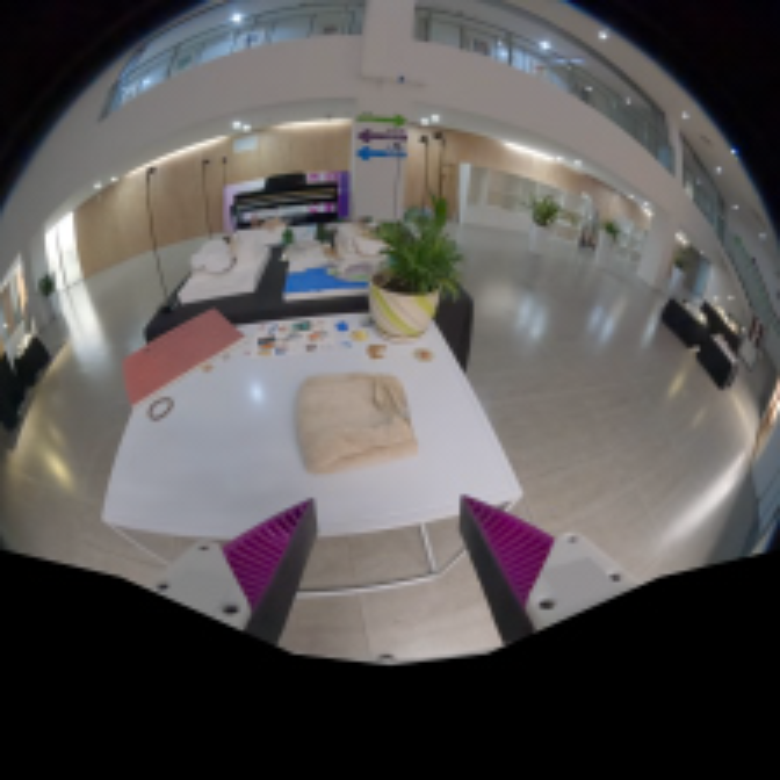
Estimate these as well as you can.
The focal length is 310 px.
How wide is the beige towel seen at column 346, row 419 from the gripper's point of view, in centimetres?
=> ~20.7 cm.
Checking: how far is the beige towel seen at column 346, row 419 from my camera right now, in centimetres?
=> ~55.7 cm.
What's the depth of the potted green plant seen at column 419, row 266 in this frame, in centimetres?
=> ~63.0 cm.
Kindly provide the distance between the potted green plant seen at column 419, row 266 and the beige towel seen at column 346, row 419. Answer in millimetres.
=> ~363 mm.
